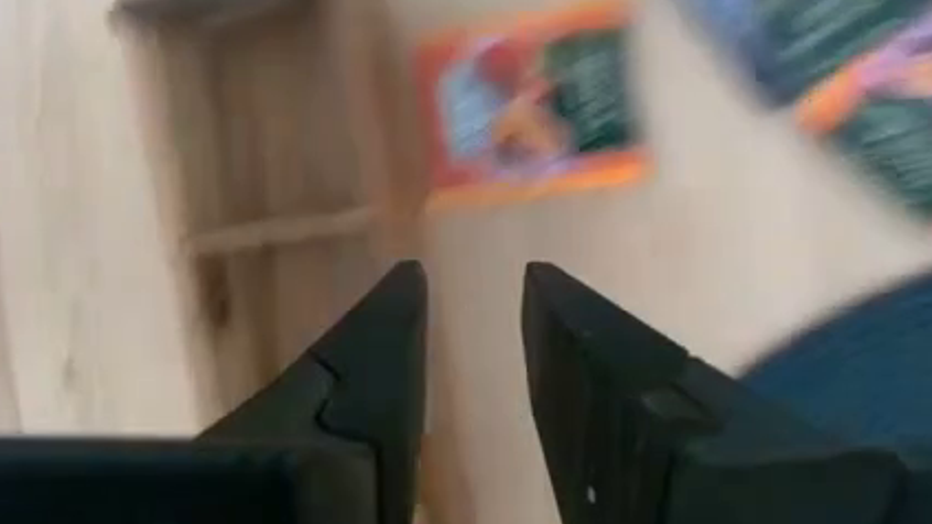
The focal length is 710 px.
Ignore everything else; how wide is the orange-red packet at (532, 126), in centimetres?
7.2 cm.
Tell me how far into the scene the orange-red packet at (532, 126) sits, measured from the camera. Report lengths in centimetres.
25.0 cm.
